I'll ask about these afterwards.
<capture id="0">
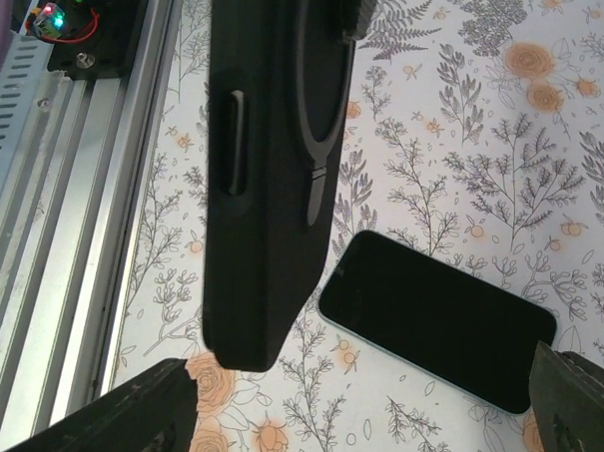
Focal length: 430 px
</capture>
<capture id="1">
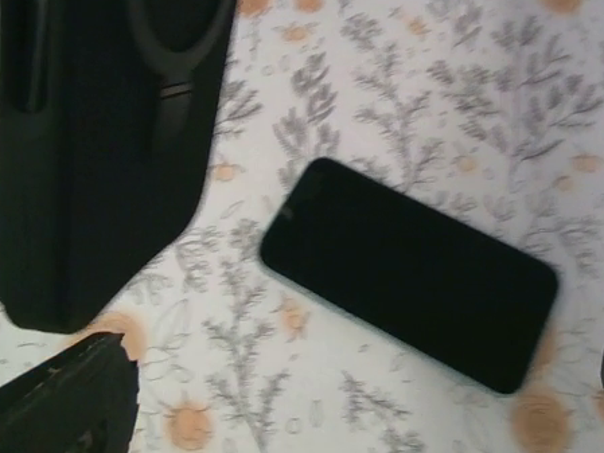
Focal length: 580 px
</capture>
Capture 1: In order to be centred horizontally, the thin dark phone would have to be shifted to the left.
